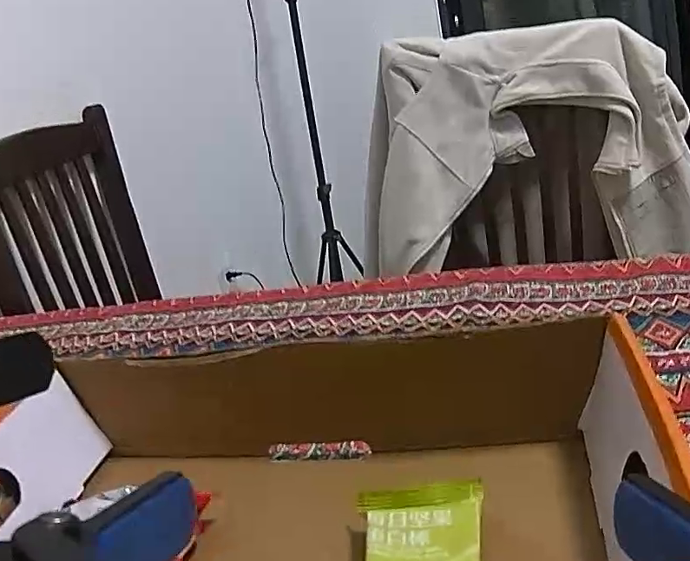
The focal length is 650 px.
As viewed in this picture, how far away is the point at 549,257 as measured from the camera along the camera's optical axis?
3.546 ft

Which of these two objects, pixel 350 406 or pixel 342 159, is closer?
pixel 350 406

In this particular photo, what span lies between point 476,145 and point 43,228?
0.712 m

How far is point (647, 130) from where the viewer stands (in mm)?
950

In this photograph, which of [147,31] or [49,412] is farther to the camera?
[147,31]

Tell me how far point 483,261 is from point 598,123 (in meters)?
0.315

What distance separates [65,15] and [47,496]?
101.7 cm

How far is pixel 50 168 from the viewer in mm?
989

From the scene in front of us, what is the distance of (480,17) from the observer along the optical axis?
175.6cm

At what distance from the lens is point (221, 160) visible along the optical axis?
1576mm

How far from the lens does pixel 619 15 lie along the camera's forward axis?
1.691m

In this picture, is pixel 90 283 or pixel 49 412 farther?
pixel 90 283

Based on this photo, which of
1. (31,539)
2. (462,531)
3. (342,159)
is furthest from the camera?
(342,159)

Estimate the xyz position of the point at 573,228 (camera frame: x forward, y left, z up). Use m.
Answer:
(1.066, -0.391, 0.093)

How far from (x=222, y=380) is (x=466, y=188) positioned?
30.62 inches

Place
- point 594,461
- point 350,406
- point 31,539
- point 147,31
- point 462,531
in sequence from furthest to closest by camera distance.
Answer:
1. point 147,31
2. point 350,406
3. point 594,461
4. point 462,531
5. point 31,539

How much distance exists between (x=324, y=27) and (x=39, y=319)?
126.4cm

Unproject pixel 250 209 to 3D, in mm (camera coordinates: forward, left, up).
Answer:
(1694, 251, 187)

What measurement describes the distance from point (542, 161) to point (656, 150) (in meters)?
0.197

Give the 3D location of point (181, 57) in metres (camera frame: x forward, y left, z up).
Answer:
(1.421, 0.387, 0.522)

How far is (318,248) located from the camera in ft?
6.133

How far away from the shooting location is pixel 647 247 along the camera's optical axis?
3.304 feet

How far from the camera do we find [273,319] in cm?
55.3
